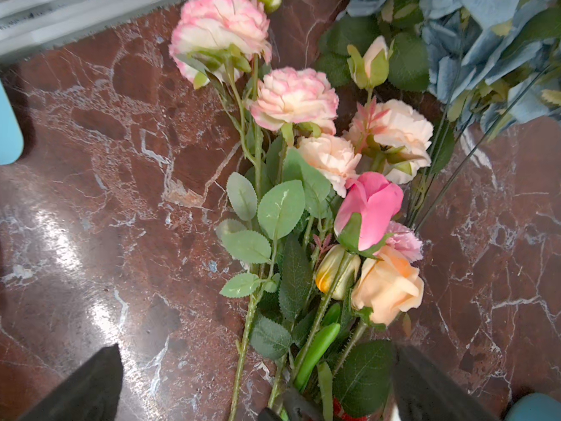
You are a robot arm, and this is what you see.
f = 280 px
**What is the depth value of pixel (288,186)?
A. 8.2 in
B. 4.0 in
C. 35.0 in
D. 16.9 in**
A

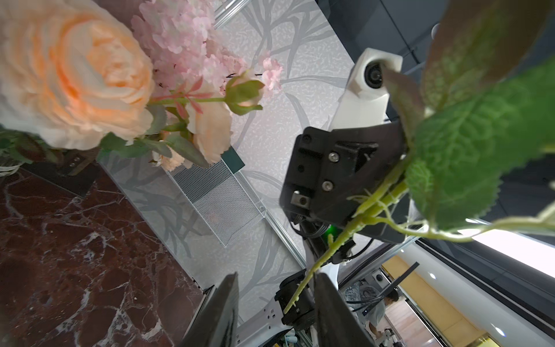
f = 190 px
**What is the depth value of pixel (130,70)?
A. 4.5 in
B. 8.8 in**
A

